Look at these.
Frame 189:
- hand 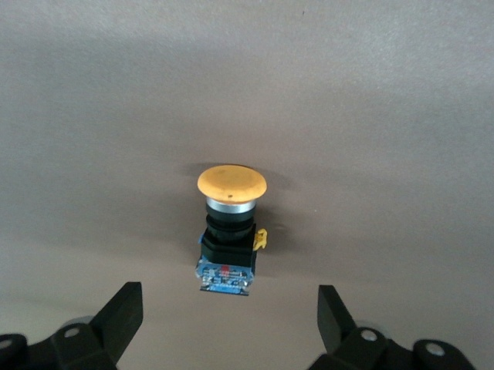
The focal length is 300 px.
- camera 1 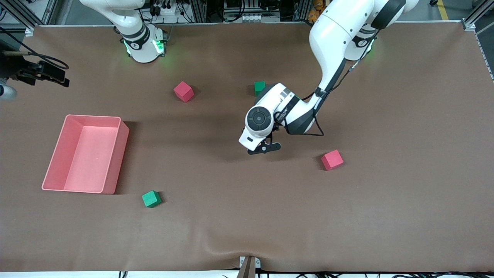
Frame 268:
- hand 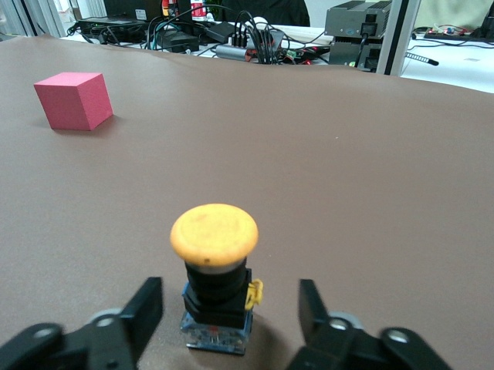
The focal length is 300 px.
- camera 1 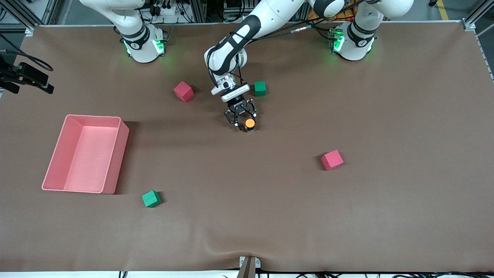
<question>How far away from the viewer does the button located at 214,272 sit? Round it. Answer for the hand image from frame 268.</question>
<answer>12 centimeters.</answer>
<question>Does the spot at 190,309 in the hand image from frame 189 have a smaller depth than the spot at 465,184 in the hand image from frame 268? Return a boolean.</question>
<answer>True</answer>
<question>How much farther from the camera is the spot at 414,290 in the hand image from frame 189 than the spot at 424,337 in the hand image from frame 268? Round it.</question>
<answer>5 centimeters.</answer>
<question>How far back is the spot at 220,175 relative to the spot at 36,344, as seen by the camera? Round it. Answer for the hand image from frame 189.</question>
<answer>7 centimeters.</answer>
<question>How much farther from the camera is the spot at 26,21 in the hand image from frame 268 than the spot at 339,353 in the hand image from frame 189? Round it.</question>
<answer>91 centimeters.</answer>
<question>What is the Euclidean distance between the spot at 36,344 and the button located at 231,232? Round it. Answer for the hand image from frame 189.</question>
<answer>10 centimeters.</answer>
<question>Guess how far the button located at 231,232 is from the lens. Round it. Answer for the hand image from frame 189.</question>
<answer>17 centimeters.</answer>
